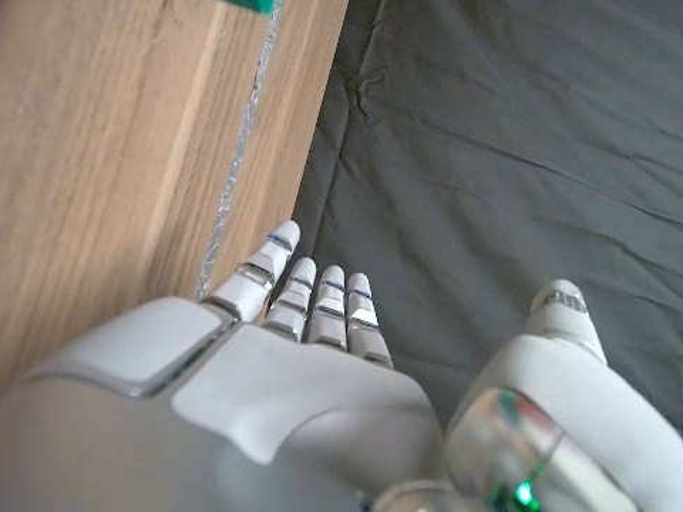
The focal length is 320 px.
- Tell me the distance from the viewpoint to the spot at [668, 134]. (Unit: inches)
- 23.7 in.
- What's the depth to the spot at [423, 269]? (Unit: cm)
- 54.6 cm.
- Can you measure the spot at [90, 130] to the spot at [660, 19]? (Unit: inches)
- 39.7 in.
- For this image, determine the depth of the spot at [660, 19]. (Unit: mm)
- 628 mm.
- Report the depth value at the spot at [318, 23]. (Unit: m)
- 0.421 m.
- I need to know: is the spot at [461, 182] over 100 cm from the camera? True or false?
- False.
